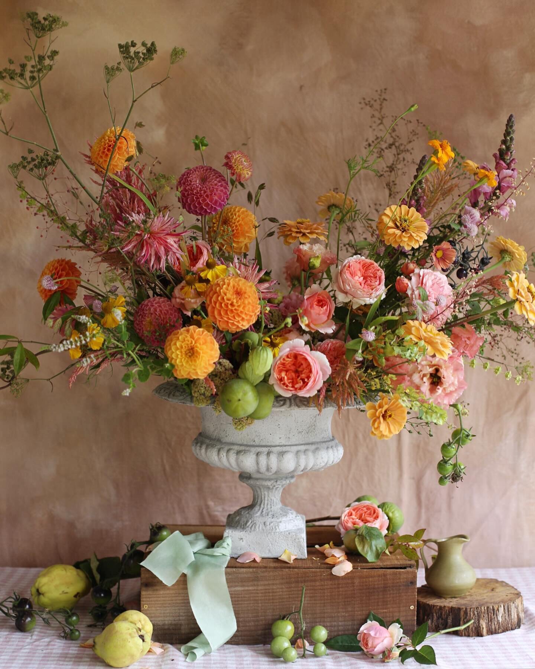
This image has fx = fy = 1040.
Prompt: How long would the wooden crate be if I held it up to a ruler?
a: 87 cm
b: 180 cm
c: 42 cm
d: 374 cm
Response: c

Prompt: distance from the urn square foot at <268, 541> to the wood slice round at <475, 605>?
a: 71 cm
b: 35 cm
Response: b

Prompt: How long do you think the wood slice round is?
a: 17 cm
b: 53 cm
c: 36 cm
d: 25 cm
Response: a

